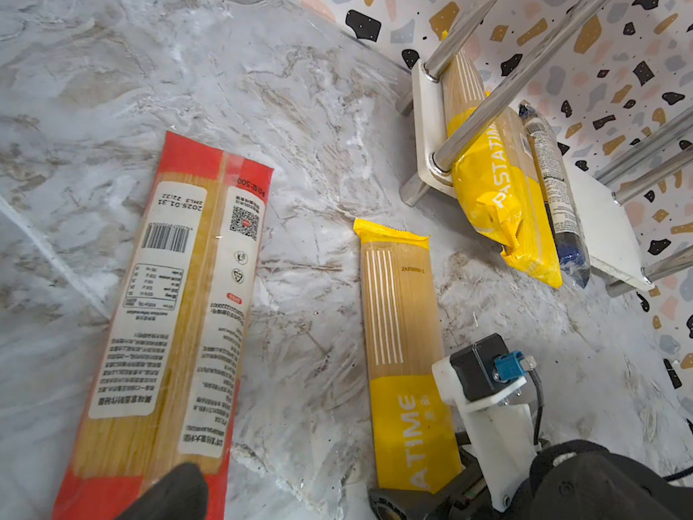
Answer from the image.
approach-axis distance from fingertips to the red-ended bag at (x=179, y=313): 15.0 cm
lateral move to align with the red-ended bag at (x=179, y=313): left by 13.9 cm
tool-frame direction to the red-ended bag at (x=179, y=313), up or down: down
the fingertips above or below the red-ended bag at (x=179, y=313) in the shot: below
